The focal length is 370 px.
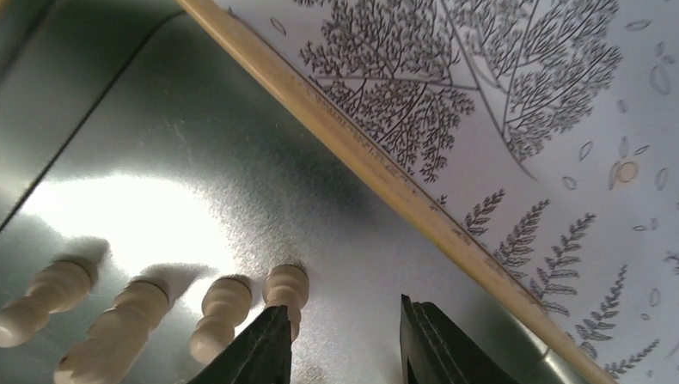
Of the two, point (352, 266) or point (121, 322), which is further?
point (352, 266)

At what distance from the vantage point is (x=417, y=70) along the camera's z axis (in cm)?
11.6

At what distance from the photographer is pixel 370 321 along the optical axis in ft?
0.456

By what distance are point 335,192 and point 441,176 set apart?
3.7 centimetres

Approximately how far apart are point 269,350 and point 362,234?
0.061 meters

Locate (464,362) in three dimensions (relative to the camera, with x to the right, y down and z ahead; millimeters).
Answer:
(21, 29, 62)

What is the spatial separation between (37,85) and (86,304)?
0.073 m

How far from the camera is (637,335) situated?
0.151 meters

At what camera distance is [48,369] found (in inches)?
5.33

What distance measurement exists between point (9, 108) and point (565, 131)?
176 millimetres

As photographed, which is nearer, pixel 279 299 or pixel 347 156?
pixel 347 156

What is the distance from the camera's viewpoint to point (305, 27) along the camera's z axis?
11.1 centimetres

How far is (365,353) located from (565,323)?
0.083m

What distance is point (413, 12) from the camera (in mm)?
111

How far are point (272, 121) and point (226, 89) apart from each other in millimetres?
16

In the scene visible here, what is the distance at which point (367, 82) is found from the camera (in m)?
0.116

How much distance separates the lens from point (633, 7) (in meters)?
0.114

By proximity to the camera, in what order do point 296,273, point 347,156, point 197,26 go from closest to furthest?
point 347,156
point 197,26
point 296,273

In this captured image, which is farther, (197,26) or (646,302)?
(646,302)

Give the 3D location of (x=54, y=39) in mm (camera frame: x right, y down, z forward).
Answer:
(-81, -43, 106)

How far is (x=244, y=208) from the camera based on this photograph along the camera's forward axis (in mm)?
123

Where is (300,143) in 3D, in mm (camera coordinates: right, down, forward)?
(-12, -15, 118)

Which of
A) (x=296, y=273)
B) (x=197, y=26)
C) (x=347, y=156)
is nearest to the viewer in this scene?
(x=347, y=156)
